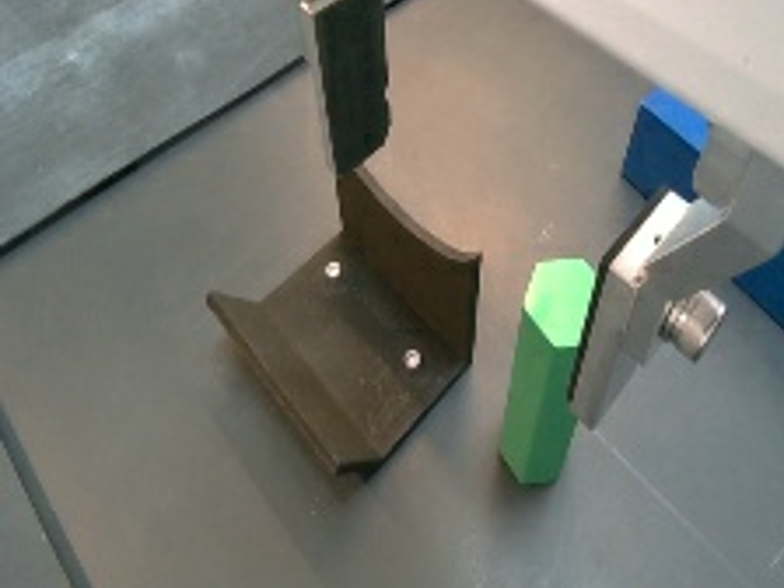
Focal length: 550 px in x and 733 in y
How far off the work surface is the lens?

It's 28 centimeters up.

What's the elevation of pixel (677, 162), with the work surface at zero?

Its height is 3 centimeters.

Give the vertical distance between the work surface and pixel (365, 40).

Its height is 20 centimeters.

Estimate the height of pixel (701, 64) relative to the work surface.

Its height is 24 centimeters.

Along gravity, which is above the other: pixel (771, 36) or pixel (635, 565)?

It's pixel (771, 36).

